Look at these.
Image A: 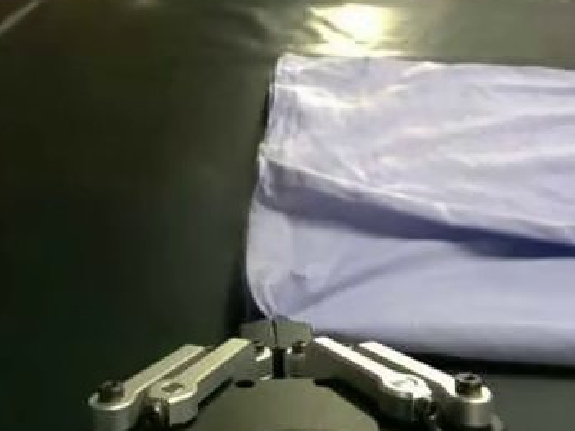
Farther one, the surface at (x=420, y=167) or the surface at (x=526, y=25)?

The surface at (x=526, y=25).

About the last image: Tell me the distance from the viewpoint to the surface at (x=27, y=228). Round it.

29 centimetres.

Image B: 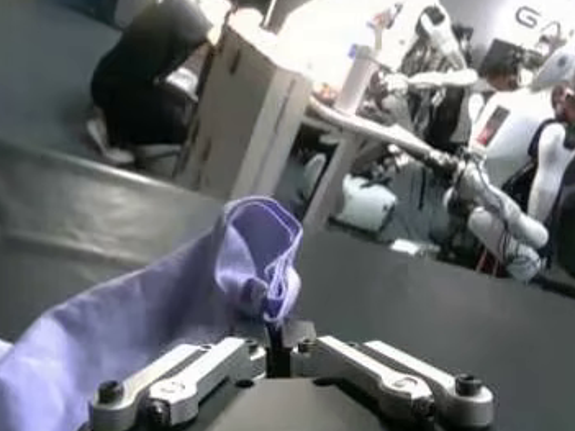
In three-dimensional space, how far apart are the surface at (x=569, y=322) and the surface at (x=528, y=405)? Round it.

30 centimetres.

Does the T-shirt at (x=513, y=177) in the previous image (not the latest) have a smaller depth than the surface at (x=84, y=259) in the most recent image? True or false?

True.

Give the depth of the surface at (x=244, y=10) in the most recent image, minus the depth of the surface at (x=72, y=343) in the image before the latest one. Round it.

195 centimetres.

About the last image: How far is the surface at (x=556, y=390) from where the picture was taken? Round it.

57 centimetres.

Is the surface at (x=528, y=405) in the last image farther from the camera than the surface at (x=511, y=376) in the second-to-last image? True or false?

True.

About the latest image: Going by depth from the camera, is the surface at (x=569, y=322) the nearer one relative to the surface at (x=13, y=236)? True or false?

False.

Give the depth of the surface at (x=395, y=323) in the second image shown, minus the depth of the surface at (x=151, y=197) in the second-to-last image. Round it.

23 centimetres.

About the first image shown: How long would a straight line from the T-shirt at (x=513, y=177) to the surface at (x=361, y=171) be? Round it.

9 centimetres.

